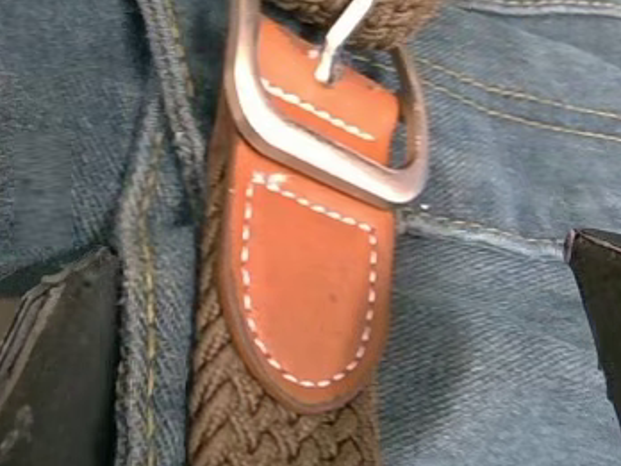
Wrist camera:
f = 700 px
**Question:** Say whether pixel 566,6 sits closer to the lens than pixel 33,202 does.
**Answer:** no

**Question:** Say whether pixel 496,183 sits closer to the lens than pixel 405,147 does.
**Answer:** no

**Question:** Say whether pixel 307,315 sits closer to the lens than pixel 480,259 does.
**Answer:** yes

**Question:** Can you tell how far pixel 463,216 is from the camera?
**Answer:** 0.133 metres

